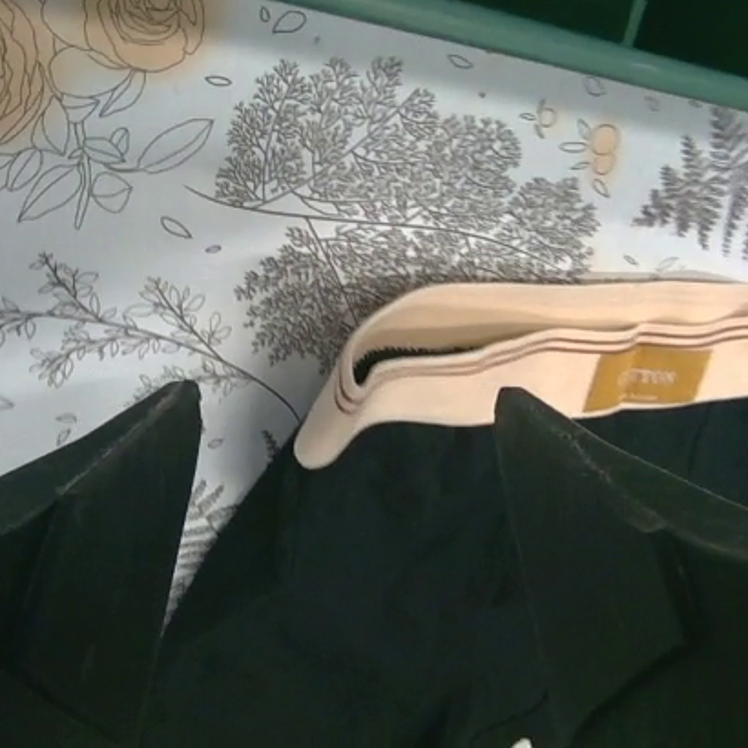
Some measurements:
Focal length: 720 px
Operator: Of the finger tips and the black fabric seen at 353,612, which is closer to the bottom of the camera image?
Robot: the black fabric seen at 353,612
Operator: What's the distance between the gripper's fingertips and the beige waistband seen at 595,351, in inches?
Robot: 5.1 inches
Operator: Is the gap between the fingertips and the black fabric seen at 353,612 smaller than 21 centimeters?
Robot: yes
